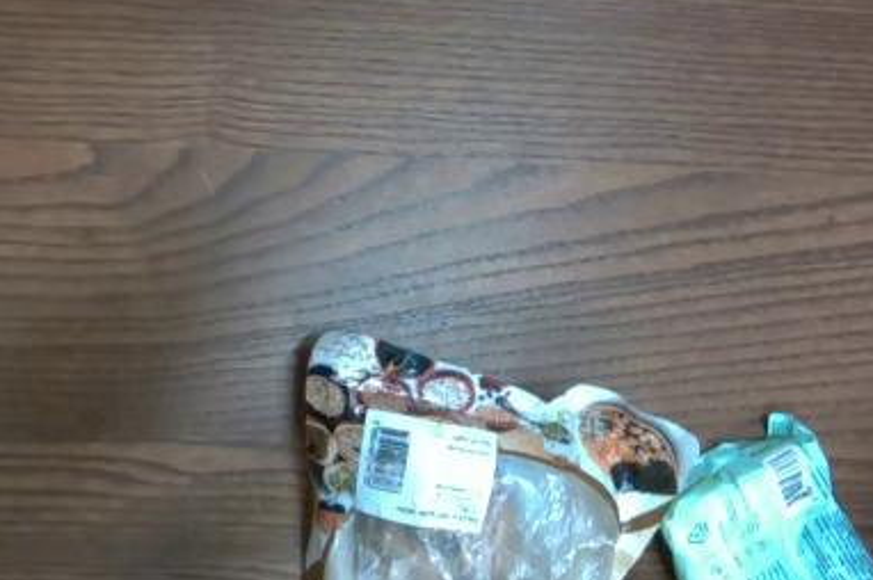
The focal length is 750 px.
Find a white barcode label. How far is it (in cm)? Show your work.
Location: (428, 460)
Opposite edges: (362, 461), (493, 486)
Apparent size = √((493 - 362)² + (486 - 461)²) = 133 px
Real size ≈ 4.8 cm
Depth = focal length · real size / apparent size = 750 · 4.8 / 133 = 27.1 cm
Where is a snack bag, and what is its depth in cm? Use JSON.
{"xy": [773, 562], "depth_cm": 31.2}
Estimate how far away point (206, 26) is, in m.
0.302
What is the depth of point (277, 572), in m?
0.314
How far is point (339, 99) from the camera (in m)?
0.308
